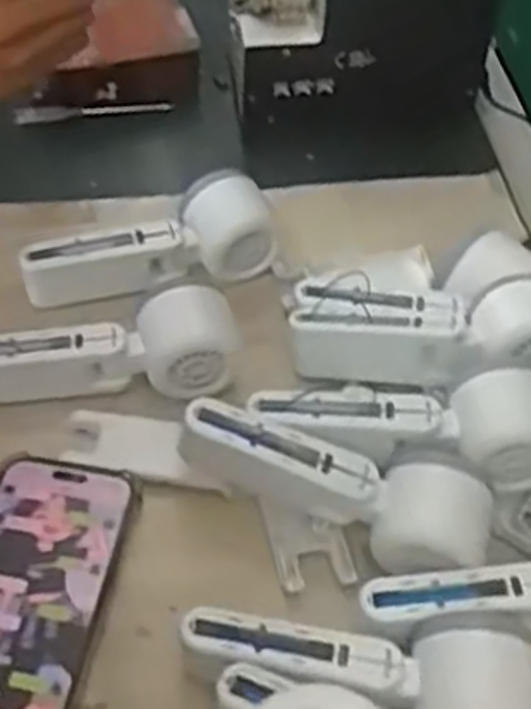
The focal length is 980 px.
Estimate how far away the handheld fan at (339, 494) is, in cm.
51.8
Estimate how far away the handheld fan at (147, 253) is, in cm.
63.7
